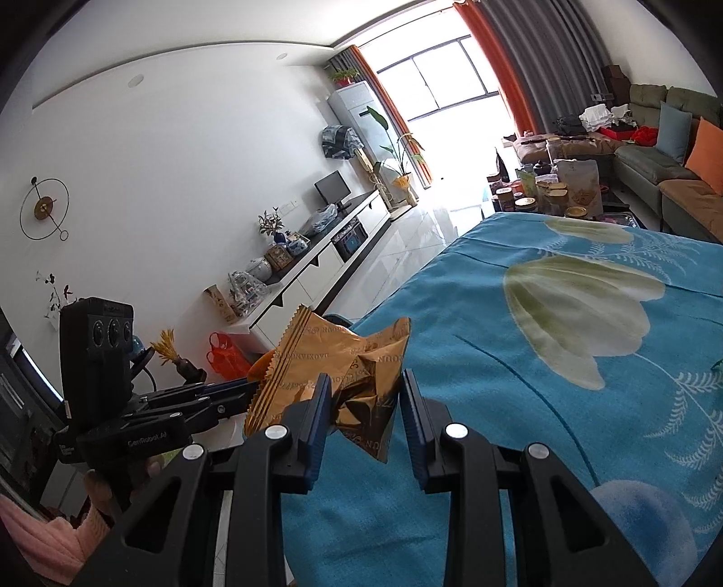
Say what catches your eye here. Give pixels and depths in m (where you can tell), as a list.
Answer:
- TV cabinet [316, 266]: 2.018 m
- crumpled gold snack wrapper [344, 361]

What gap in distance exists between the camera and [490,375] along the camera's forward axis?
18.1 cm

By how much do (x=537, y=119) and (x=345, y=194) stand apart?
250.5 cm

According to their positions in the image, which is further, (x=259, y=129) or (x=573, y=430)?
(x=259, y=129)

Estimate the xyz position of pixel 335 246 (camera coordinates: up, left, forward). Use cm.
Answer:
(53.3, 23.2, 217.4)

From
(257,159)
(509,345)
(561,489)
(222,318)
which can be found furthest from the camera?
(257,159)

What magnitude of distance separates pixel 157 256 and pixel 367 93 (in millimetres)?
2920

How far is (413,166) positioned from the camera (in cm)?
316.0

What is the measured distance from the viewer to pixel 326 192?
8.368 feet

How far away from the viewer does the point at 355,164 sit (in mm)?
2978

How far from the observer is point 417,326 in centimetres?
26.2

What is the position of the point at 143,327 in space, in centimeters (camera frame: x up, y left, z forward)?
(-8.6, 134.2, 129.9)

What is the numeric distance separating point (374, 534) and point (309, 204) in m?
2.666

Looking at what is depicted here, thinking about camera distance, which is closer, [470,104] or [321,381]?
[321,381]

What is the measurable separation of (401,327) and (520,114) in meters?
3.632

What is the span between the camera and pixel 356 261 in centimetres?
240.4

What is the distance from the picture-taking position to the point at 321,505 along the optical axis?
0.157 m

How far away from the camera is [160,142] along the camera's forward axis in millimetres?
1342
